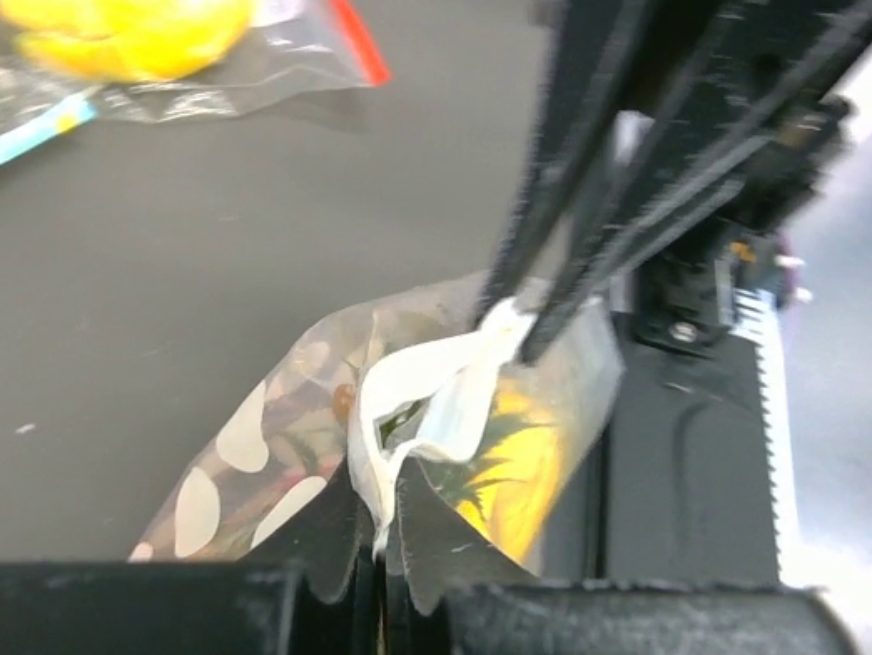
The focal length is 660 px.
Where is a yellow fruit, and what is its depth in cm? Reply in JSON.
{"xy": [147, 24], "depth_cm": 42.3}
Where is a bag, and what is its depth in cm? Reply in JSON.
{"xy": [177, 42], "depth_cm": 43.7}
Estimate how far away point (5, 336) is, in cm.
37.3
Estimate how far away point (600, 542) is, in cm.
39.6
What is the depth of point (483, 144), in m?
0.51
